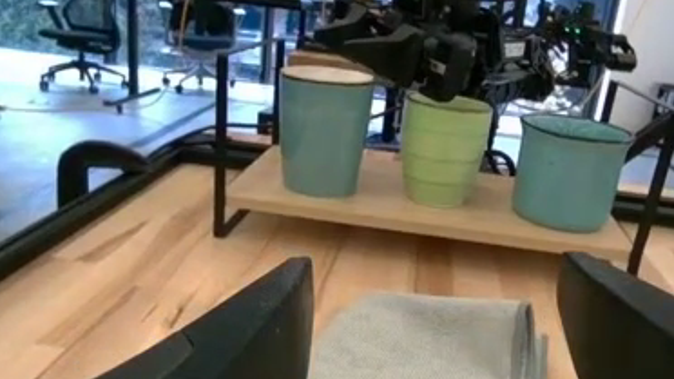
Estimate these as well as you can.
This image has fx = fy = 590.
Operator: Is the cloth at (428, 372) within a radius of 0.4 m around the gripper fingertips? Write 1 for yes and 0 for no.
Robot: 1
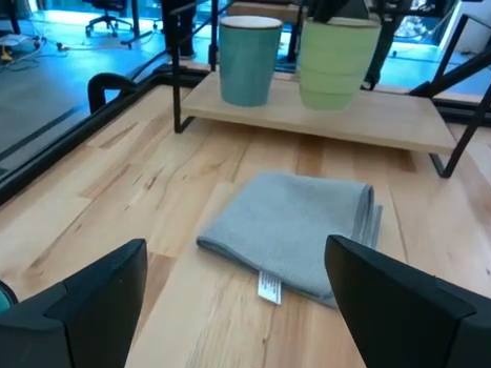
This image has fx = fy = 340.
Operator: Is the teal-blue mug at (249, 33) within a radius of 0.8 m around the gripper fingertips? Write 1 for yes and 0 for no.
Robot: 1
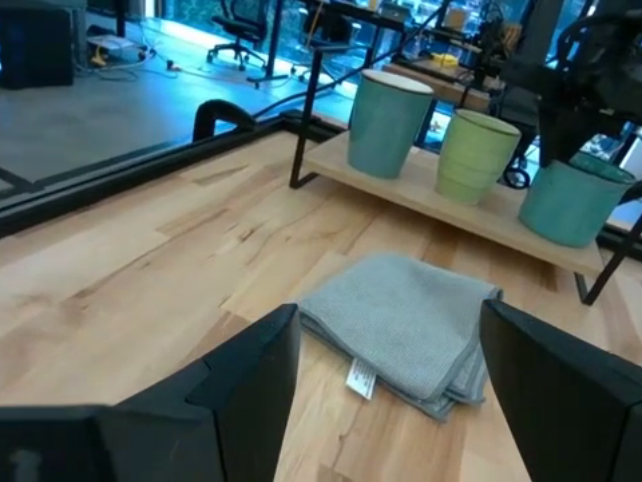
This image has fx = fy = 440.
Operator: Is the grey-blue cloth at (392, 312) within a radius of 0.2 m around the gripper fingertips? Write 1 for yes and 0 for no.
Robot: 0
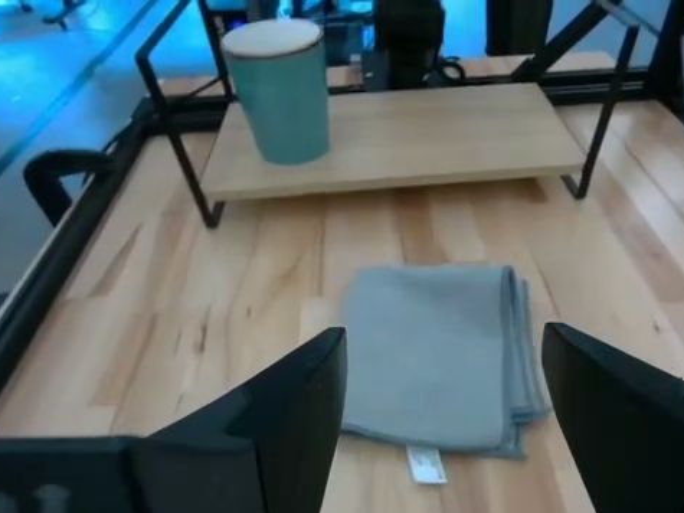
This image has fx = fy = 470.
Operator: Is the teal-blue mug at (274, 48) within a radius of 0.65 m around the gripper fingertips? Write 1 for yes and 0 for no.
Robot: 1
